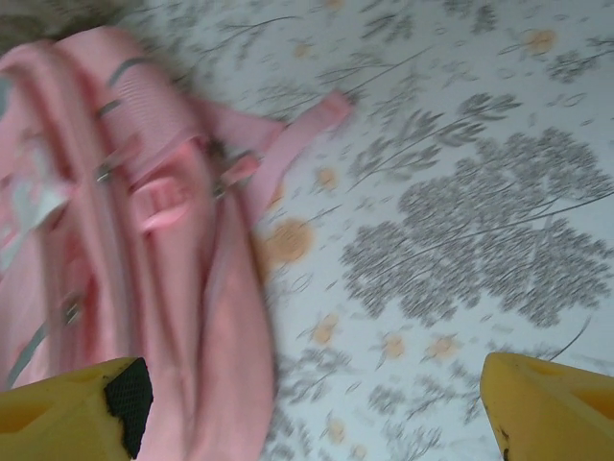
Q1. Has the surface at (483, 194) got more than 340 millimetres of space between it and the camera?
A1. No.

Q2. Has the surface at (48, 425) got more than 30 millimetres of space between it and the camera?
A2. Yes.

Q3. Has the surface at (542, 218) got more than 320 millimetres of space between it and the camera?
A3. No.

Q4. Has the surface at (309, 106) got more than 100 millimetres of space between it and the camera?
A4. Yes.

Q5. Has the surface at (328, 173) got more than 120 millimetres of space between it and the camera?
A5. Yes.

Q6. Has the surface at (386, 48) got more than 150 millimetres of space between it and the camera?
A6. Yes.

